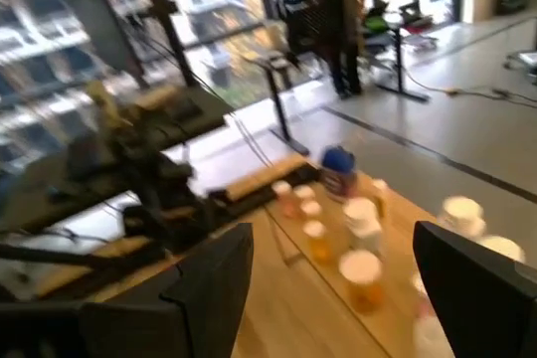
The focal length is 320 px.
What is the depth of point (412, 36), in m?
4.43
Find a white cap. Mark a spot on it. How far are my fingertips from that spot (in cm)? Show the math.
Where the fingertips would meet: pixel (338, 233), depth ≈ 10.9 cm
White cap: pixel (359, 264), depth ≈ 37.1 cm
Ahead = object depth - fingertip depth = 37.1 - 10.9 = 26.2 cm
Right of the fingertips ≈ 4.9 cm
Down from the fingertips ≈ 8.0 cm
Distance = √(ahead² + right² + down²) = √(26.2² + 4.9² + 8.0²) = 27.8 cm
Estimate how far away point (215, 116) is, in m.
1.10
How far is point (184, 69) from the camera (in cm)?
142.7
